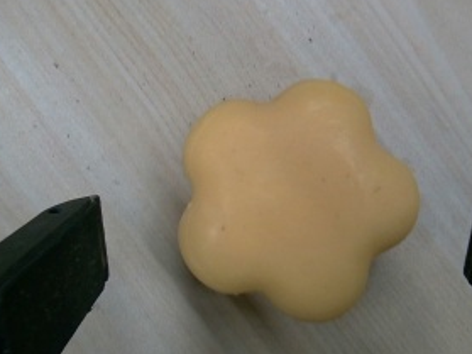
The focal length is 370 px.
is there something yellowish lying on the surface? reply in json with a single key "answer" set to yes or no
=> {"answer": "yes"}
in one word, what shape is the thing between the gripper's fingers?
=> flower
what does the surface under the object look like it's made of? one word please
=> wood
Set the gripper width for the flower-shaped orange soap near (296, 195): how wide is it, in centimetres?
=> 5.9
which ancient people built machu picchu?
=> the inca built machu picchu in the 15th century.
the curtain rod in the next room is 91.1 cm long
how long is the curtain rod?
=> 91.1 cm
